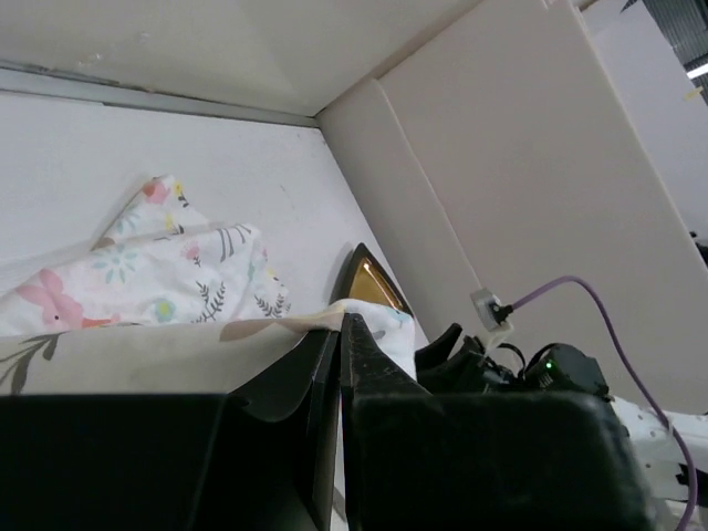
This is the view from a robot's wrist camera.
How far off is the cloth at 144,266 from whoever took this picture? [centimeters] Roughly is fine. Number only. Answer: 40
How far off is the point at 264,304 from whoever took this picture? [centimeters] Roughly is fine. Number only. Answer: 53
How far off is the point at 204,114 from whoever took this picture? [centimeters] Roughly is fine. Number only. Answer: 60
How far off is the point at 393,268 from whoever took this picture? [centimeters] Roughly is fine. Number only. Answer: 100
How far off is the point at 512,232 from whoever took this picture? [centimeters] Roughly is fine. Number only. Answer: 89
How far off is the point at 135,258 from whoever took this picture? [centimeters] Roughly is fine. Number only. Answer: 40
